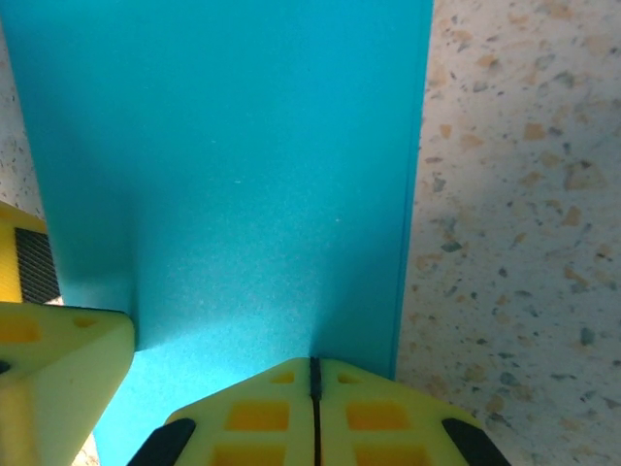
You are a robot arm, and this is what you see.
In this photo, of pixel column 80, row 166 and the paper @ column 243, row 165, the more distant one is pixel column 80, row 166.
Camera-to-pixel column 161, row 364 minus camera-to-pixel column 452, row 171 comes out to 0.05 m.
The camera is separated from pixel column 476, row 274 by 0.07 m.
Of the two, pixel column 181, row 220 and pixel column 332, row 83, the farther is pixel column 181, row 220.
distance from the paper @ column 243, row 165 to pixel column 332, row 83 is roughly 0.03 m
